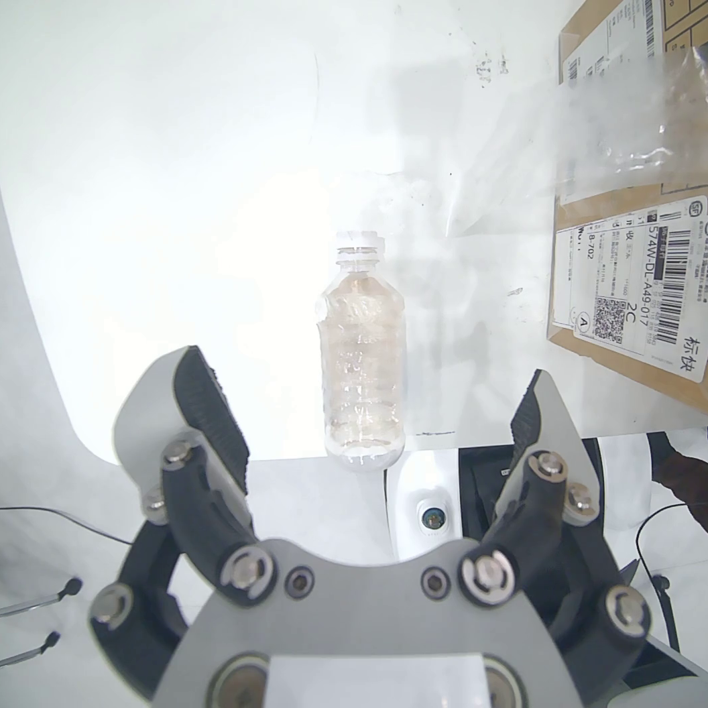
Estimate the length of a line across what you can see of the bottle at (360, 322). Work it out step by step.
True size ≈ 18.1 cm
Edge pixels: (358, 231), (365, 470)
Size in the image = √((365 - 358)² + (470 - 231)²) = 239 px
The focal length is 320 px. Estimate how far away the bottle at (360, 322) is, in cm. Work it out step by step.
Depth = focal length · true size / size in the image = 320 · 18.1 / 239 = 24.2 cm
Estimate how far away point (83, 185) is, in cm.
24.3
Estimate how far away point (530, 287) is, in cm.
27.1
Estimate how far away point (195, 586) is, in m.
1.125
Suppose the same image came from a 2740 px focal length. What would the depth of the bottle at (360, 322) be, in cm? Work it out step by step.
Depth = focal length · true size / size in the image = 2740 · 18.1 / 239 = 207.5 cm
